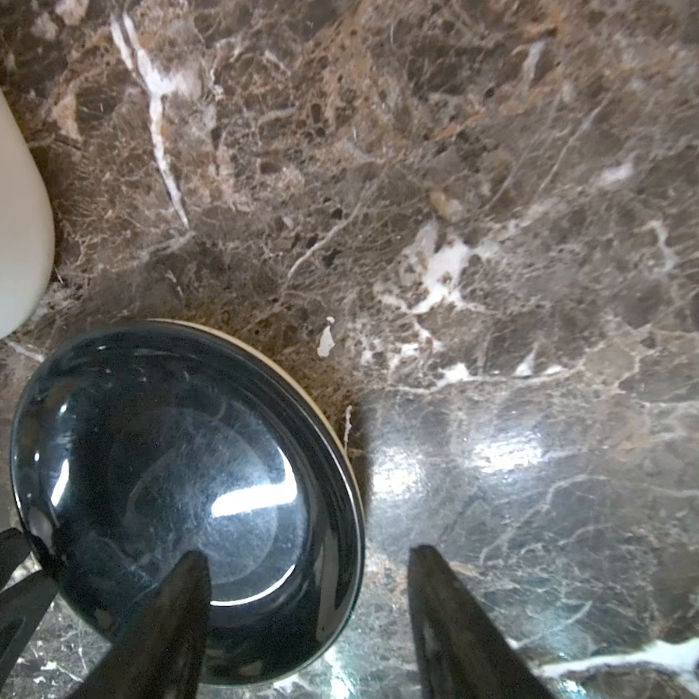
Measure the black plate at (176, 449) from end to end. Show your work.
Actual size: about 14.2 cm
Endpoints: (71, 343), (308, 661)
Size in the image = sqrt((308 - 71)^2 + (661 - 343)^2) = 397 px
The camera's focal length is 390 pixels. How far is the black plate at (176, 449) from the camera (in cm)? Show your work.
Distance from the camera = focal length * actual size / size in the image = 390 * 14.2 / 397 = 13.9 cm
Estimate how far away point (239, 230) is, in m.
0.146
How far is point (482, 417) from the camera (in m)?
0.142
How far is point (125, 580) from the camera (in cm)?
16.6
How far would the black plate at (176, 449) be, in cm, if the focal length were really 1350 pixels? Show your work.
Distance from the camera = focal length * actual size / size in the image = 1350 * 14.2 / 397 = 48.3 cm
